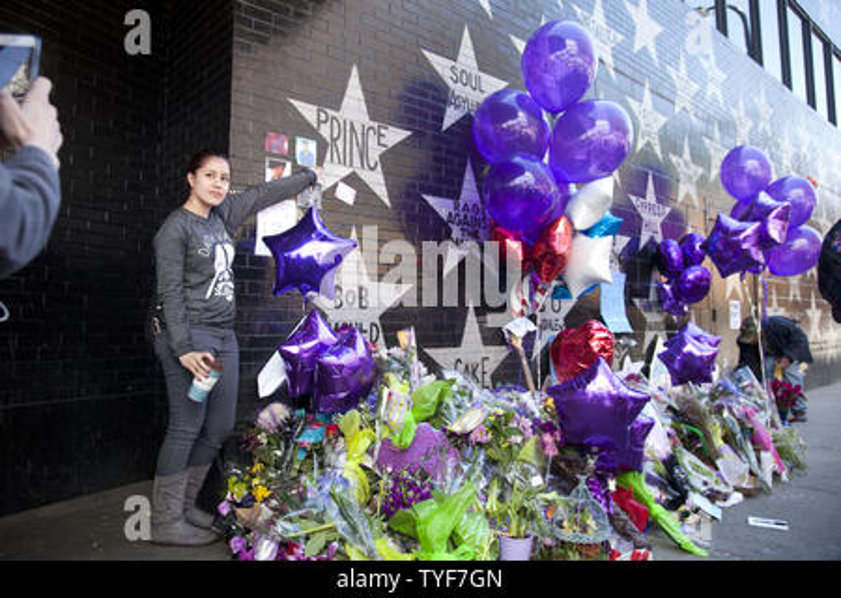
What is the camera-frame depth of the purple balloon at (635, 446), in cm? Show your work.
Edge pixels: (643, 413), (627, 471)
Physical size across the line of sight ≈ 30.8 cm
Apparent size = √((643 - 627)² + (471 - 413)²) = 60 px
Focal length ≈ 550 px
Distance from the camera = focal length · physical size / apparent size = 550 · 30.8 / 60 = 282.3 cm
